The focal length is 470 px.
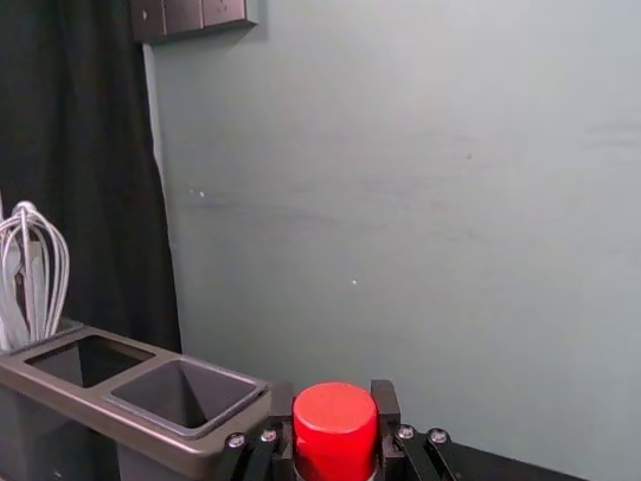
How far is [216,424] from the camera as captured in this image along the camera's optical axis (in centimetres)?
19.5

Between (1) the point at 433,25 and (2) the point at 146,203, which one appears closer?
(1) the point at 433,25

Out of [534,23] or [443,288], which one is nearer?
[534,23]

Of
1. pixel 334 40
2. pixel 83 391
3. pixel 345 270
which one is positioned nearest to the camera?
pixel 83 391

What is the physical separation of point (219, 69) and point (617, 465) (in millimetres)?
871

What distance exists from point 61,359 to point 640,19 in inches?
26.79

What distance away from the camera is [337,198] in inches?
30.45

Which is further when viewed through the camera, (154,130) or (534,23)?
(154,130)

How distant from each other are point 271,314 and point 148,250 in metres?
0.281

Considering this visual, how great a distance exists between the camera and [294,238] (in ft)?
2.715

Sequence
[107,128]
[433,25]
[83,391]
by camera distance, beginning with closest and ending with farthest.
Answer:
1. [83,391]
2. [433,25]
3. [107,128]

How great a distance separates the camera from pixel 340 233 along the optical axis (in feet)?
2.570

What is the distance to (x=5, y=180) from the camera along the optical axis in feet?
2.519

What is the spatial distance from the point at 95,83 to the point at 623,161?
85.3 centimetres

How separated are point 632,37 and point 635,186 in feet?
0.581

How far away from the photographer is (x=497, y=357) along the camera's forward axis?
0.710 meters

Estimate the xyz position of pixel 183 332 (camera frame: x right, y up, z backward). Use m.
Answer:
(-0.298, -0.199, -1.004)

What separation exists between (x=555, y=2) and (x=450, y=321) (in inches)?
17.95

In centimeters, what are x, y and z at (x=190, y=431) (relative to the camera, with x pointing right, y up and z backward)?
(-5.3, -7.8, -19.0)

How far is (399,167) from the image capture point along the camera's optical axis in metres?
0.715

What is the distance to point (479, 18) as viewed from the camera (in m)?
0.622

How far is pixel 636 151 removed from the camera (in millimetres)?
577

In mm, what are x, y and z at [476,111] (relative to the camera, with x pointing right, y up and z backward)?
(216, 178, -649)
